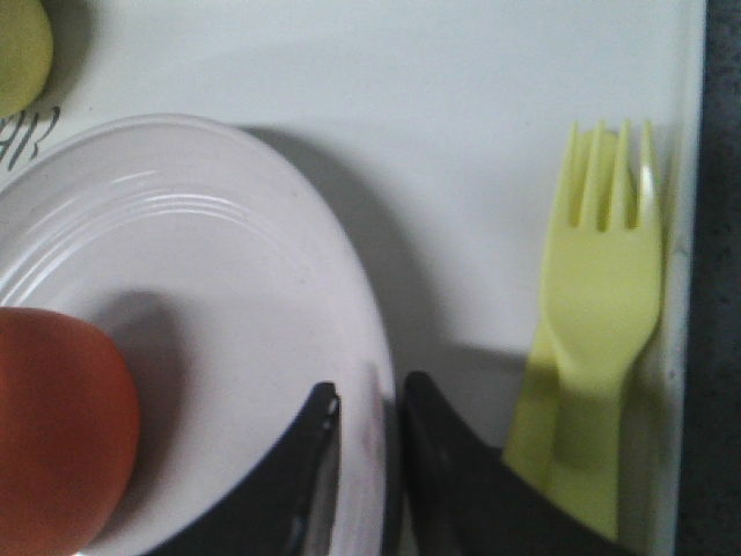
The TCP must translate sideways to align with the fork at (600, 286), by 4.7 centimetres right.
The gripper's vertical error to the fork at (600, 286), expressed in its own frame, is 2.4 centimetres up.
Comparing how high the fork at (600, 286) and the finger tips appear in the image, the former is higher.
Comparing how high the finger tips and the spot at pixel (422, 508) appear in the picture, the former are higher.
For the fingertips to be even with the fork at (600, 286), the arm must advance 1.5 centimetres.
